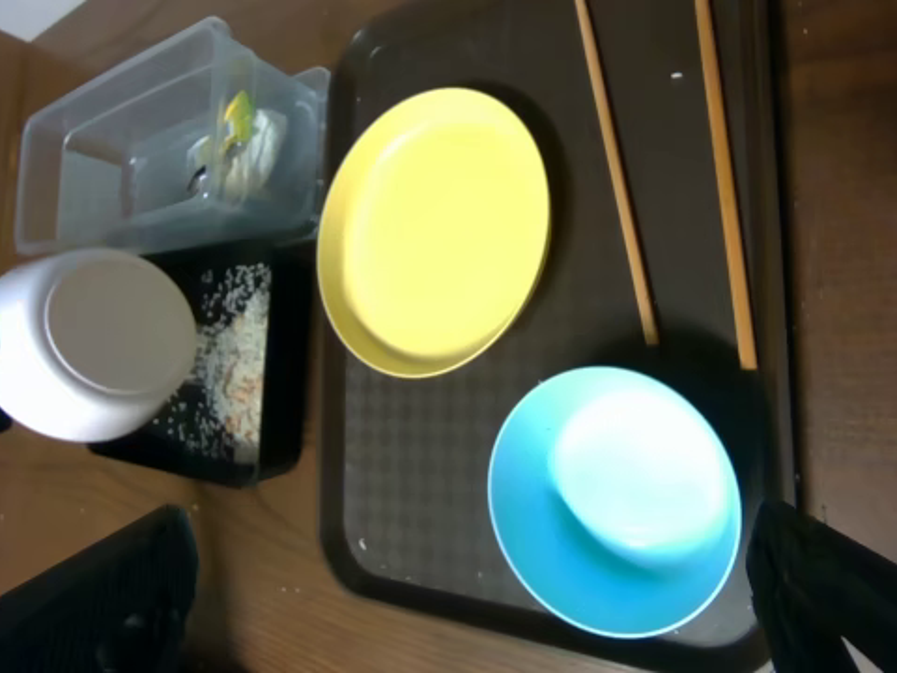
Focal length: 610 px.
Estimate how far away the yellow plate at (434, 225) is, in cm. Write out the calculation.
Real span ~ 18.2 cm
Edge pixels: (433, 92), (433, 374)
Apparent span = 374 - 92 = 282 px
Depth = focal length * real span / apparent span = 610 * 18.2 / 282 = 39.4 cm
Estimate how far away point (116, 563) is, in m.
0.075
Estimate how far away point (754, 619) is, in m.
0.273
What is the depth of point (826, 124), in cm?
27.8
